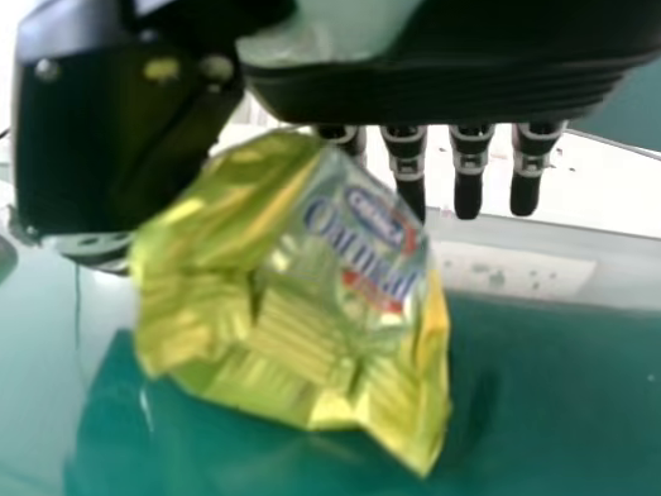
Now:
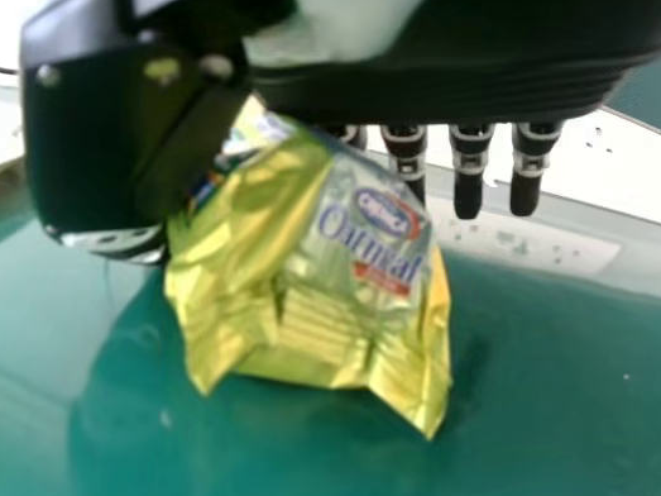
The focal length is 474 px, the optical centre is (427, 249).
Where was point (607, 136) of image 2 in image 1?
[566, 157]
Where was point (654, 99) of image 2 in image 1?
[606, 115]
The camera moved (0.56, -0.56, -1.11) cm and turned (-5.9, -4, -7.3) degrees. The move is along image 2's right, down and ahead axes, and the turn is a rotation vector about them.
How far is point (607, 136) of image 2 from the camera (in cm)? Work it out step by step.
Match in image 1: (566, 157)
Lens distortion: too large to triangulate
Depth ≈ 46.2 cm
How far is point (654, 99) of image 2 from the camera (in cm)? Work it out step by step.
Match in image 1: (606, 115)
Lens distortion: too large to triangulate
Depth ≈ 50.8 cm
